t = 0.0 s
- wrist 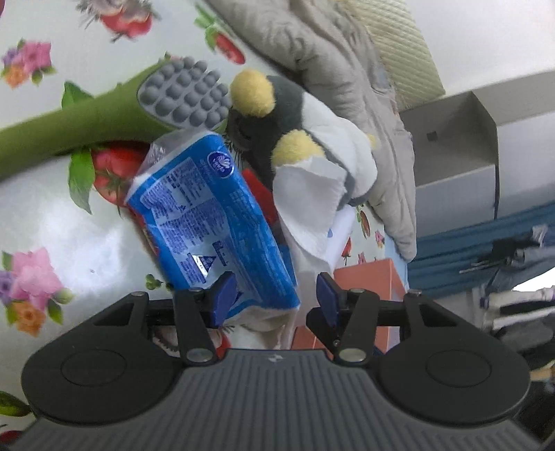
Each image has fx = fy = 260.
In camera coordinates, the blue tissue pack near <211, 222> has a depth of 19.5 cm.
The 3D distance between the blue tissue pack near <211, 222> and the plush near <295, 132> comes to 11.0 cm.
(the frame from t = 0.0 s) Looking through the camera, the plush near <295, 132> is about 22.8 cm away.
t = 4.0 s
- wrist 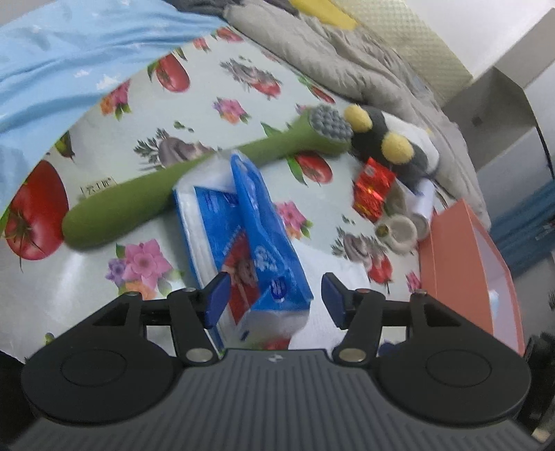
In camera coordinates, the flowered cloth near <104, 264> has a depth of 16.6 cm.
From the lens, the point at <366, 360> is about 5.7 cm away.
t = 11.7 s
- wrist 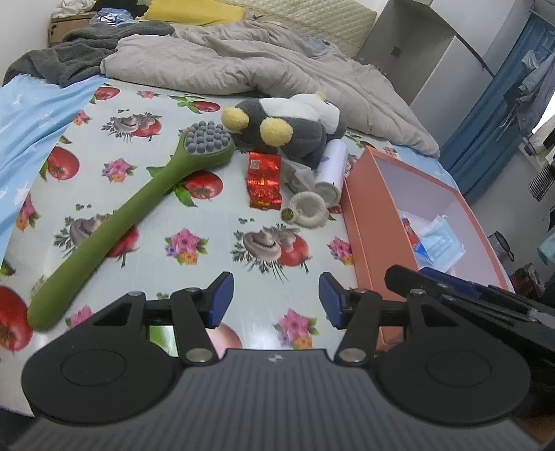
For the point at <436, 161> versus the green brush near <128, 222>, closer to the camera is the green brush near <128, 222>.
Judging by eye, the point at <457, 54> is 134.2 cm from the camera.
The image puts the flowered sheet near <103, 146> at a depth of 37.4 cm.
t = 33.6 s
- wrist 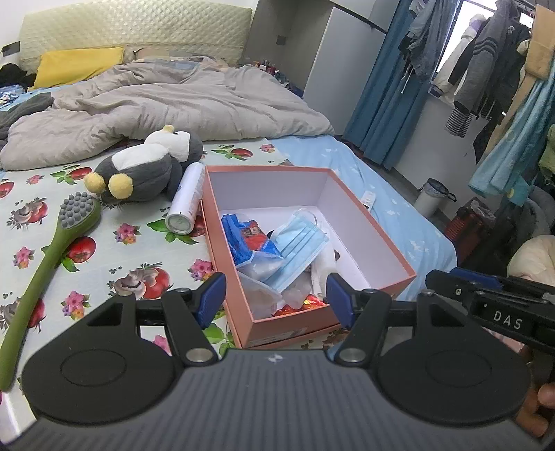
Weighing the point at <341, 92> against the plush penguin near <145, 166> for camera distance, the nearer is the plush penguin near <145, 166>.
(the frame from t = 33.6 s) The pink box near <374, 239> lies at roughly 50.0 cm from the camera.
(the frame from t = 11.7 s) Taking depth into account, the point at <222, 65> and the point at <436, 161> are 96.6 cm apart.
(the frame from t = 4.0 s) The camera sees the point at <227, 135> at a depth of 31.5 cm.
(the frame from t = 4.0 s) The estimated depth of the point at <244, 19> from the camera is 51.6 cm.
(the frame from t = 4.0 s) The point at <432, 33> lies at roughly 126.8 cm from the camera.
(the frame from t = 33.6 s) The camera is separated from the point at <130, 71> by 82.4 cm.
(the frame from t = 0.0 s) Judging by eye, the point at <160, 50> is 22.5 cm from the camera.
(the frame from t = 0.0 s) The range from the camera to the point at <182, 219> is 19.2 cm.
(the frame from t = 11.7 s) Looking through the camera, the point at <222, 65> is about 62.2 cm away.
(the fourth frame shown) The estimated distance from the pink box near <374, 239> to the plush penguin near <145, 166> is 48.8 cm.
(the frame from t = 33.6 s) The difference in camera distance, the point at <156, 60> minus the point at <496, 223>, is -36.4 cm.
